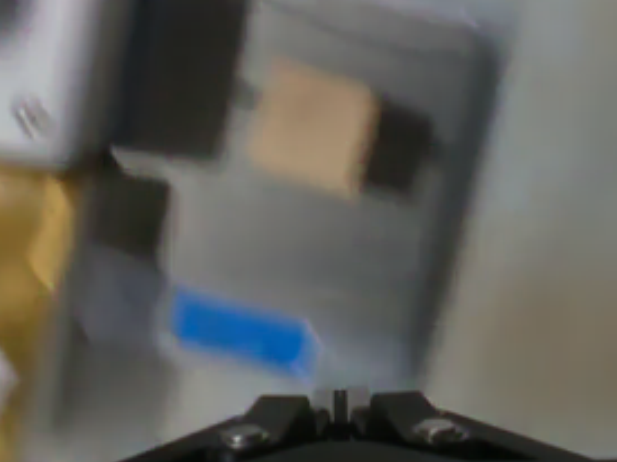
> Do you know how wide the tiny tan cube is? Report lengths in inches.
1.4 in
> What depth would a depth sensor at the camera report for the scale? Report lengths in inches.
12.6 in
